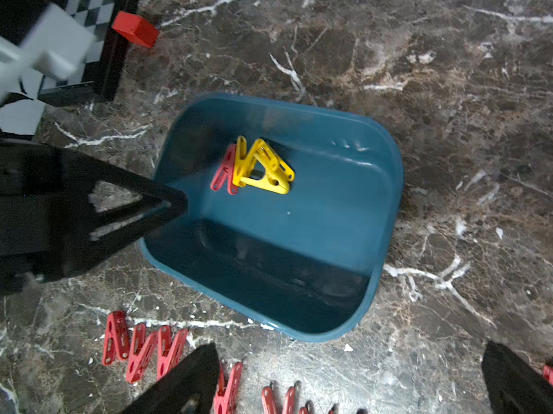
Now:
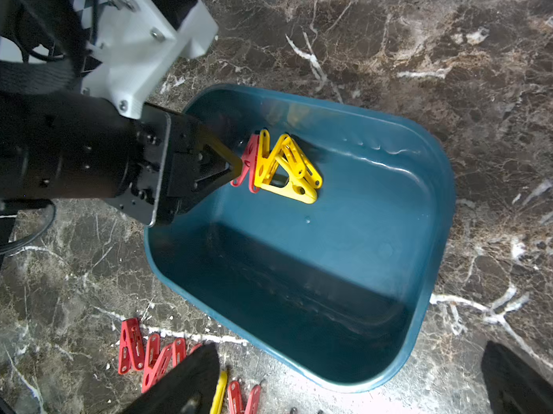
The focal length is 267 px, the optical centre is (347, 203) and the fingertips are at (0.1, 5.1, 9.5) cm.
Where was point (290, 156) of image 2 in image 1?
[264, 155]
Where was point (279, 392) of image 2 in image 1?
[259, 367]
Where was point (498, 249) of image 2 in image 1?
[446, 227]
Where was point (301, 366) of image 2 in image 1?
[279, 324]
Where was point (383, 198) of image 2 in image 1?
[349, 189]
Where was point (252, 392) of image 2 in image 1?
[234, 369]
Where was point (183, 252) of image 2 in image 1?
[172, 241]
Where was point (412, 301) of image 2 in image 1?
[369, 270]
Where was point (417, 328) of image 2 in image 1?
[373, 290]
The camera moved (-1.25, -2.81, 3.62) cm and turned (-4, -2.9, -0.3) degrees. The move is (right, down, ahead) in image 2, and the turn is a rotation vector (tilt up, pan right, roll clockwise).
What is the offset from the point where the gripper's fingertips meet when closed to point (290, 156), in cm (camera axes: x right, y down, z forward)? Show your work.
In image 1: (264, 155)
Lens distortion: small
Corrected for the turn = (264, 155) rotated by (4, 2.9, 0.3) degrees = (278, 136)
Shift in y = 136 − 156 = -20 px
Pixels from centre = 136 − 203 = -67 px
Depth = (focal length × move down − pixels from centre × move ahead) ÷ shift = (267 × (-2.81) − (-67) × 3.62) ÷ (-20) = (-750.27 − (-242.54)) ÷ (-20) = -507.73 ÷ (-20) = 25.4 cm
Right of the camera ≈ -5.5 cm
Down from the camera ≈ -4.2 cm
From the fingertips = (right, down, depth) − fingertips = (-5.5, -4.2, 25.4) − (0.1, 5.1, 9.5) = (-5.6, -9.3, 15.9) cm
Between the fingers? no
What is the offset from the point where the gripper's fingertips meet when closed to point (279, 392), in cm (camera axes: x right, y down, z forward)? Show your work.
In image 1: (259, 367)
Lens distortion: small
Corrected for the turn = (259, 367) rotated by (4, 2.9, 0.3) degrees = (276, 340)
Shift in y = 340 − 392 = -52 px
Pixels from centre = 340 − 203 = 137 px
Depth = (focal length × move down − pixels from centre × move ahead) ÷ shift = (267 × (-2.81) − 137 × 3.62) ÷ (-52) = (-750.27 − 495.94) ÷ (-52) = -1246.21 ÷ (-52) = 24.0 cm
Right of the camera ≈ -6.1 cm
Down from the camera ≈ 15.9 cm
From the fingertips = (right, down, depth) − fingertips = (-6.1, 15.9, 24.0) − (0.1, 5.1, 9.5) = (-6.2, 10.8, 14.5) cm
Between the fingers? no
